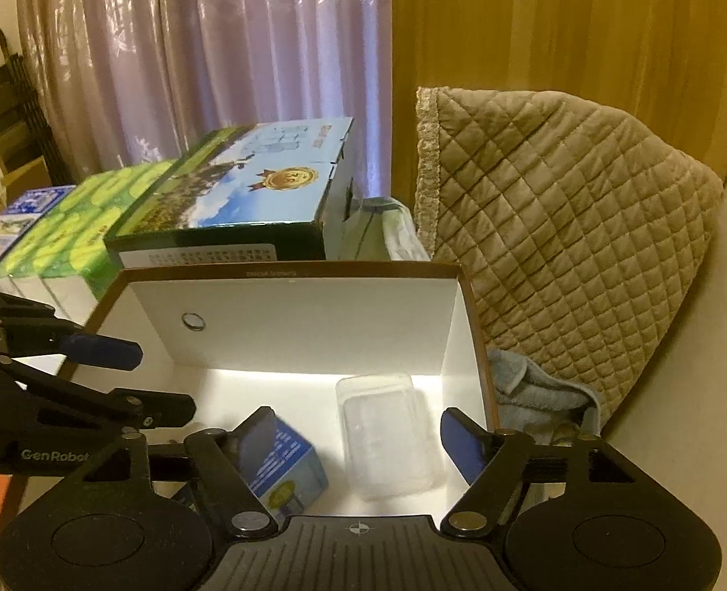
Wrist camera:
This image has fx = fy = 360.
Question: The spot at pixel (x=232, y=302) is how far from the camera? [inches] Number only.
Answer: 10.0

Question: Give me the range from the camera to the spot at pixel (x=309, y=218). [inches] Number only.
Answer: 10.1

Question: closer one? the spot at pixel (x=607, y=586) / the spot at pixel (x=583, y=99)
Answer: spot at pixel (x=607, y=586)

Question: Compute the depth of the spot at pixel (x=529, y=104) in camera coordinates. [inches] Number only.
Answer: 12.7

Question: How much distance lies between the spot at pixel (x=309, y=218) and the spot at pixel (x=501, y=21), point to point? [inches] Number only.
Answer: 12.2

